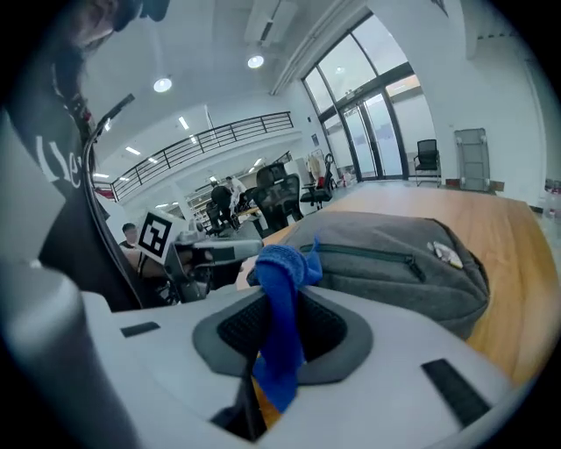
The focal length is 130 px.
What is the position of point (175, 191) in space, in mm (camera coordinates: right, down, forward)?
(-3728, -1011, 3882)

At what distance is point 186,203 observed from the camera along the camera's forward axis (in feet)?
13.433

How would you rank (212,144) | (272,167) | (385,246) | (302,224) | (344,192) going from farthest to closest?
(212,144) > (344,192) > (272,167) > (302,224) > (385,246)

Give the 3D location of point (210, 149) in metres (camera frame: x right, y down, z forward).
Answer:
(-2.593, -2.597, 4.176)

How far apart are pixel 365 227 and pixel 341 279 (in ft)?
0.323

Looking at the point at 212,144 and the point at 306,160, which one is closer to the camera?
the point at 212,144

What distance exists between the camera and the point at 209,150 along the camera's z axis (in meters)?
4.124

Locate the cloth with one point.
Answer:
(283,325)

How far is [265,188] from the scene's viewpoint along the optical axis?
3.813 feet

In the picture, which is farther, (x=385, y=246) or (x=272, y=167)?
(x=272, y=167)

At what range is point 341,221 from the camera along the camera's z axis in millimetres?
241

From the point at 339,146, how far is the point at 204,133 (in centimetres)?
504.1

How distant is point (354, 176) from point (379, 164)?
1.033 metres

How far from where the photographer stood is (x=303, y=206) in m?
3.744

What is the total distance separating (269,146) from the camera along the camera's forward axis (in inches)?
197.81

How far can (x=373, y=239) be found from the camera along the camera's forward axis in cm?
17.1

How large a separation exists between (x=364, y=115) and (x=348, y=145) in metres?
1.098

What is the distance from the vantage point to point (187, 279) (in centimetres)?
16.8
